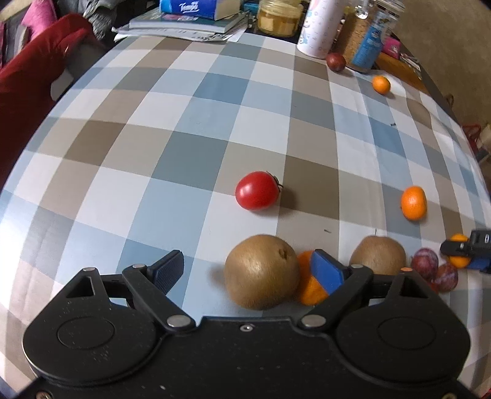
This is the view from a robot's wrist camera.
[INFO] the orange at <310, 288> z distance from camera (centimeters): 15.6
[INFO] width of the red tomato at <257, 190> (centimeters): 4.0
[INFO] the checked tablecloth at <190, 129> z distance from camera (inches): 9.6
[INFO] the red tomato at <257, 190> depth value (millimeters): 189
